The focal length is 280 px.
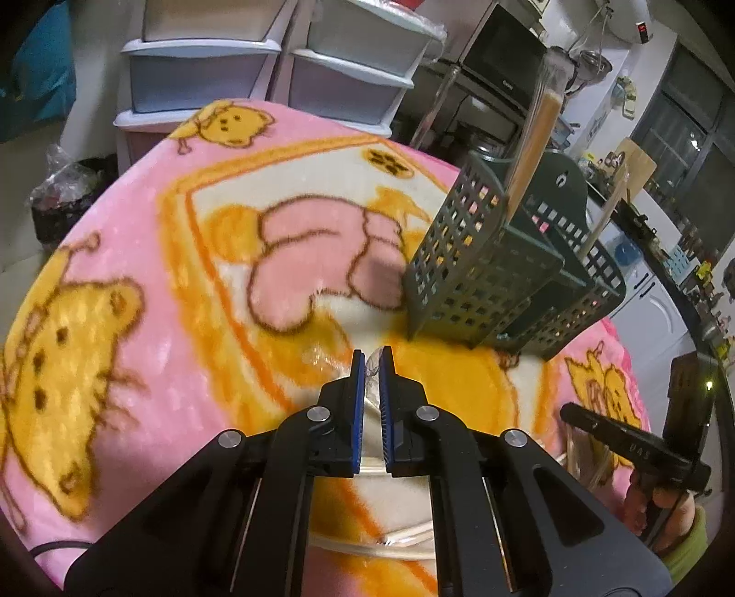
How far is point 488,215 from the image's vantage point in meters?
0.141

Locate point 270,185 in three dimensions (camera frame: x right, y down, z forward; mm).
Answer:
(-97, -109, 262)

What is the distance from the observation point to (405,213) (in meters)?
0.320

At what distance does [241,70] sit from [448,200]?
55.0 centimetres

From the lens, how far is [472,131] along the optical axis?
0.907 metres

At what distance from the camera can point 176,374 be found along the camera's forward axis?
0.407 feet

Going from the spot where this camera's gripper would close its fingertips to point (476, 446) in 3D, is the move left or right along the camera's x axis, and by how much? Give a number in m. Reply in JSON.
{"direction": "right", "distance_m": 0.029}

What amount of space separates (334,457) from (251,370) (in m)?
0.096

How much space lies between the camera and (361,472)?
12.7 centimetres

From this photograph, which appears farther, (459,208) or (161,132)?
(161,132)

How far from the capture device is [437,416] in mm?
76

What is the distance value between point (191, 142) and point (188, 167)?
0.231ft

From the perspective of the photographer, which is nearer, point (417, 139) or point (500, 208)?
point (500, 208)

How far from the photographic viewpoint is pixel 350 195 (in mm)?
303

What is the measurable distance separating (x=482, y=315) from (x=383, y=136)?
2.144 feet

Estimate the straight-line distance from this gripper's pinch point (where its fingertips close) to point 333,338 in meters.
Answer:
0.053

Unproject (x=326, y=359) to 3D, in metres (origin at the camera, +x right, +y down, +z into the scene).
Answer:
(-0.024, 0.040, 0.167)

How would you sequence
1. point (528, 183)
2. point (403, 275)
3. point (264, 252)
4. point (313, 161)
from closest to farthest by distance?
point (528, 183), point (264, 252), point (403, 275), point (313, 161)

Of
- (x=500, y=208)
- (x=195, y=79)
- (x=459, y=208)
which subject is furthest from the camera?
(x=195, y=79)

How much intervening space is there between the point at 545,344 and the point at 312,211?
10.15 inches

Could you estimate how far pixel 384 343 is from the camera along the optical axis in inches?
7.52

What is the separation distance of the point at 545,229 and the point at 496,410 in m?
0.161

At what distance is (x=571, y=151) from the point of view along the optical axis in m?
1.406

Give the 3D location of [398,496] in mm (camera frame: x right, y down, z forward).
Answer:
(17, 111, 126)

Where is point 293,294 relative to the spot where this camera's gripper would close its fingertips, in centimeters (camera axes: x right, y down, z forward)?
(-5.0, -3.4, 5.8)

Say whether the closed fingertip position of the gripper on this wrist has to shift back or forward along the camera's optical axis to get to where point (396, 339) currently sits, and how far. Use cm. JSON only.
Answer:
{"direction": "forward", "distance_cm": 6.6}

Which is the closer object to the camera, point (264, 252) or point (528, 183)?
point (528, 183)
